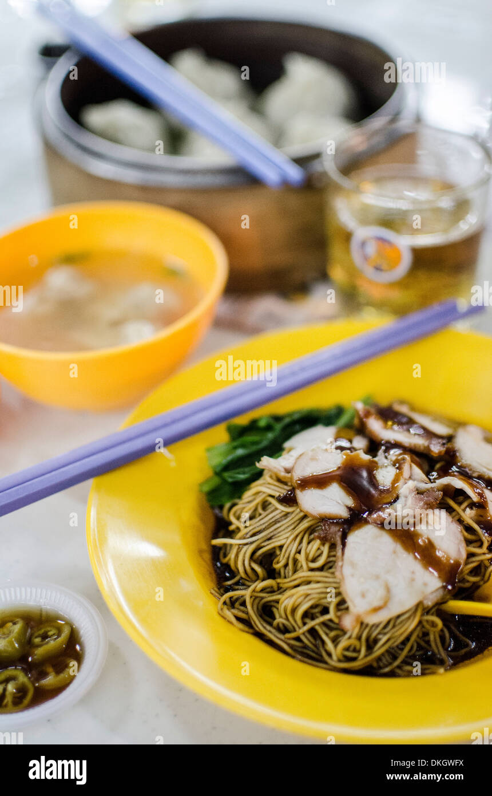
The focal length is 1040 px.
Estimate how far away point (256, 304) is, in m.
0.521
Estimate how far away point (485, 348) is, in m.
0.431
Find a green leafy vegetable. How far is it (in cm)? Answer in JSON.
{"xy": [257, 446], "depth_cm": 41.9}
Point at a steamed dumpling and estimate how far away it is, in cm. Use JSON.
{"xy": [306, 91], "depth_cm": 56.2}
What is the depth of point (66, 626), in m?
0.376
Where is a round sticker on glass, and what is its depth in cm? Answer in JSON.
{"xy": [380, 254], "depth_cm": 46.4}
